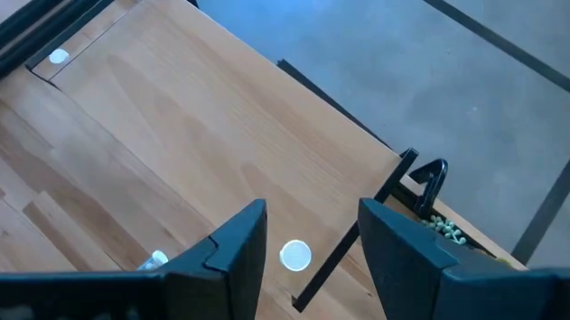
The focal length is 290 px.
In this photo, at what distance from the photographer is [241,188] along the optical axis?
1.086 ft

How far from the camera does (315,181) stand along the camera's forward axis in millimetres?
334

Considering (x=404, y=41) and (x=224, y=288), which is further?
(x=404, y=41)

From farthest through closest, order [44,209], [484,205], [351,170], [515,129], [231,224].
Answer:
[515,129] → [484,205] → [44,209] → [351,170] → [231,224]

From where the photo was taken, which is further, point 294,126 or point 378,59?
point 378,59

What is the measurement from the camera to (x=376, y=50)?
146.9 centimetres

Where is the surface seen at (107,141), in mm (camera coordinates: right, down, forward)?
(-301, -31, 497)

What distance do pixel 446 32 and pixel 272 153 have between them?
1.599 metres

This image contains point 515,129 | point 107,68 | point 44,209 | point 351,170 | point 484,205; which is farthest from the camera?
point 515,129

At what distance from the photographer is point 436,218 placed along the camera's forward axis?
44.1cm

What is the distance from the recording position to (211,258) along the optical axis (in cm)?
6.2

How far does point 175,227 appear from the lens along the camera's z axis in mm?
463

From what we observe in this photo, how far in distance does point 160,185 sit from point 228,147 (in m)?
0.202

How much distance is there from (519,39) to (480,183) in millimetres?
858

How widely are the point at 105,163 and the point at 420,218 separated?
0.524 m

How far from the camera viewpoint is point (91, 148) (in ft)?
1.619

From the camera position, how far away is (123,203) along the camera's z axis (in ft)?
1.544

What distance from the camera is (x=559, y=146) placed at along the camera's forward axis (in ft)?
4.474

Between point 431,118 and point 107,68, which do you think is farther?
point 431,118

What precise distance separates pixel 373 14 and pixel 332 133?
1.445 m

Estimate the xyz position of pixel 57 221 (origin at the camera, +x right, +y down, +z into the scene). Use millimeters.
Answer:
(-360, 97, 463)

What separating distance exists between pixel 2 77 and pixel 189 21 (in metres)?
0.404

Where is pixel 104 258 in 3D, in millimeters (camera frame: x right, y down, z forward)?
(-277, 151, 448)
